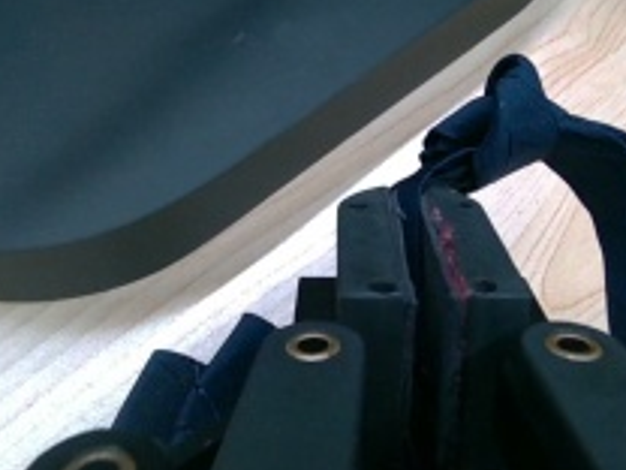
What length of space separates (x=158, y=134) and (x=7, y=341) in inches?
3.00

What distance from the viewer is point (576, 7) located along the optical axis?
0.247m

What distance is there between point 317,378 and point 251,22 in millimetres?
194

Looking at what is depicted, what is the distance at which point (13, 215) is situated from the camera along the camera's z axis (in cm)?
19.7

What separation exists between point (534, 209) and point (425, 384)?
0.128 m

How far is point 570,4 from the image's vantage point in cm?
24.8

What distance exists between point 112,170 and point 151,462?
160 mm

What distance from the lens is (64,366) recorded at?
17.8 cm

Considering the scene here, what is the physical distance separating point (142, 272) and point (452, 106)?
116 mm

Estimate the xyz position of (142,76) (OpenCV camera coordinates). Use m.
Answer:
(-0.058, -0.054, 0.224)

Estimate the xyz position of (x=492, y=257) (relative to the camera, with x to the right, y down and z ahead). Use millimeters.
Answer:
(24, 3, 86)

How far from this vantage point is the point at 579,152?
12.2 centimetres

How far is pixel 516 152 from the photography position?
123mm

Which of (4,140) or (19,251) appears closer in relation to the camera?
(19,251)

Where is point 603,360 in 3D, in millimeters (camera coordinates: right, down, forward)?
(31, 13, 69)

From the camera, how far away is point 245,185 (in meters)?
0.186

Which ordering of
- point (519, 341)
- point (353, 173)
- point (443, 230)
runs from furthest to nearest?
point (353, 173)
point (443, 230)
point (519, 341)

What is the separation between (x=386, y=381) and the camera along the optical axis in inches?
3.27

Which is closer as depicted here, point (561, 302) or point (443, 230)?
point (443, 230)

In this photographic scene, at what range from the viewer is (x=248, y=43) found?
0.761 ft

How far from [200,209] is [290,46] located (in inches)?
3.31

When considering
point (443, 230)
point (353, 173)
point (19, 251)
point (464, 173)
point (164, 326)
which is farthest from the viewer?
point (353, 173)

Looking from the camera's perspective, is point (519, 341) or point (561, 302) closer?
point (519, 341)
